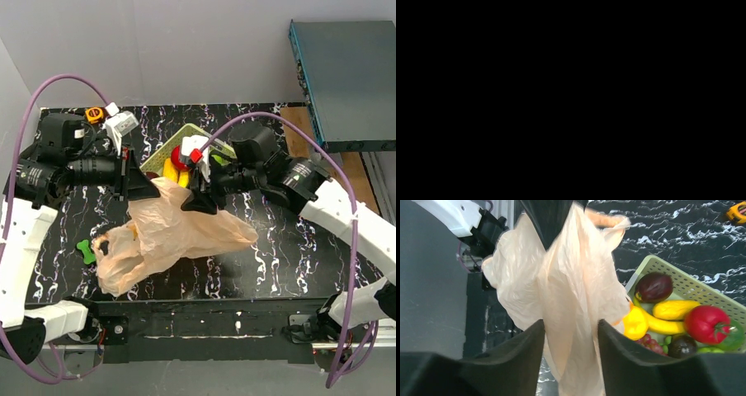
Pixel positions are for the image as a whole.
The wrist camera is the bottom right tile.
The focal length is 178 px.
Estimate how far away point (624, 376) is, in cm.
7.2
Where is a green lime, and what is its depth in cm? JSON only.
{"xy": [732, 339], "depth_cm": 37.5}
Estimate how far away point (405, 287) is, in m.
0.479
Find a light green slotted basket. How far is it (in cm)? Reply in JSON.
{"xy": [661, 265], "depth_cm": 41.3}
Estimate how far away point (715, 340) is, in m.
0.350
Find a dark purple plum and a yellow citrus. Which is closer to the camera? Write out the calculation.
Dark purple plum: pixel (653, 286), depth: about 39.9 cm
Yellow citrus: pixel (634, 323), depth: about 34.9 cm
Compare the depths: 34.9 < 39.9
Closer: yellow citrus
